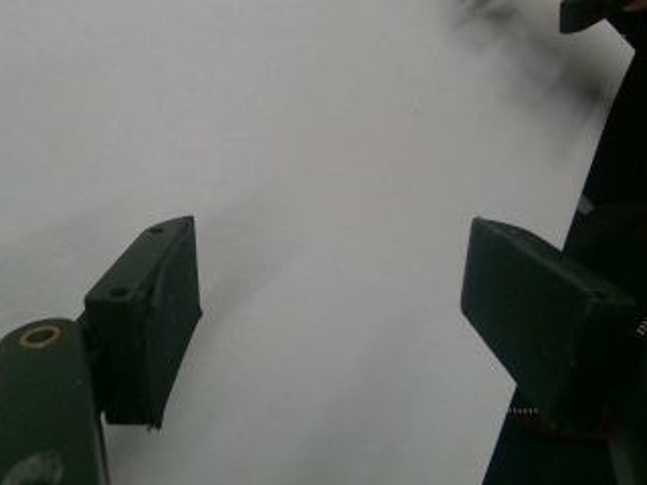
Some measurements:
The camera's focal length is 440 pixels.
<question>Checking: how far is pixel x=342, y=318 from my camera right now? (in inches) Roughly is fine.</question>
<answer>7 in</answer>
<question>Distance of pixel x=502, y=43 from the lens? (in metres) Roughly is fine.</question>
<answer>0.34 m</answer>
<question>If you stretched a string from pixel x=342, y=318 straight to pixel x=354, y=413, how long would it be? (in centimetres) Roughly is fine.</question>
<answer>3 cm</answer>
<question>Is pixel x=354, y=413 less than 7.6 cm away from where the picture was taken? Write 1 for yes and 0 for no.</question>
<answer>0</answer>
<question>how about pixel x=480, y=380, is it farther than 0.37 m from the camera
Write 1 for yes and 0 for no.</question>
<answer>0</answer>
